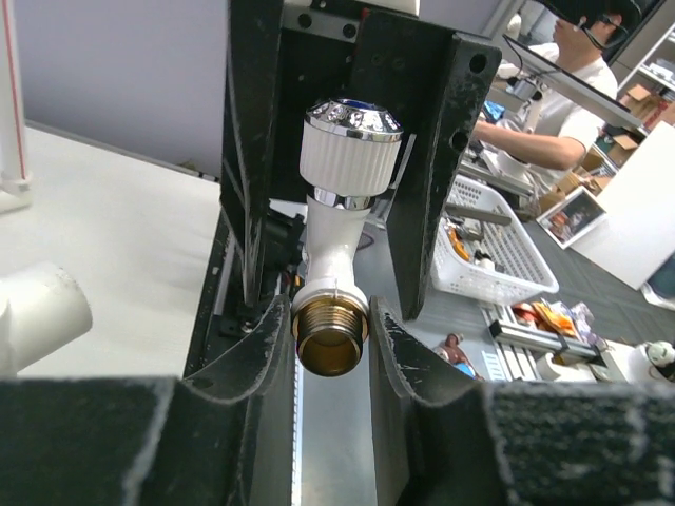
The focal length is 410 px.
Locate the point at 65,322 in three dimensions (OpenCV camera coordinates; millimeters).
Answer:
(-113, 27, 168)

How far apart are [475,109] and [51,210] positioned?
0.60 m

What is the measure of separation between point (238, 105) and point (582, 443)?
0.549 ft

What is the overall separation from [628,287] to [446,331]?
10.444 ft

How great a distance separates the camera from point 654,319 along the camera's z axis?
9.667ft

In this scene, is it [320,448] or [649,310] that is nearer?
[320,448]

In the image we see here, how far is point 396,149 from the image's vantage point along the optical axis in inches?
6.08

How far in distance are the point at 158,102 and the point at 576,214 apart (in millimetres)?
3301

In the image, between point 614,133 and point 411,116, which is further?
point 614,133

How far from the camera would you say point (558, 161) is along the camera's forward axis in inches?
48.31

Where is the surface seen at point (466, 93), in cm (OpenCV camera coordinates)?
(5.5, -7.2, 18.1)

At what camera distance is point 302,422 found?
0.50m

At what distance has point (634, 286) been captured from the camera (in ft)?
10.70

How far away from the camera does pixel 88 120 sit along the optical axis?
0.74 m

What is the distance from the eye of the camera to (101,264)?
0.54 meters

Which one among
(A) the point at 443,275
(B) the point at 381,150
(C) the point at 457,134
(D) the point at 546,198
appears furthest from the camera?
(D) the point at 546,198

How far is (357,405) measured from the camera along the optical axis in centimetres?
54.8

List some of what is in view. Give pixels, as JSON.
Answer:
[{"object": "water faucet", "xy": [333, 248]}]
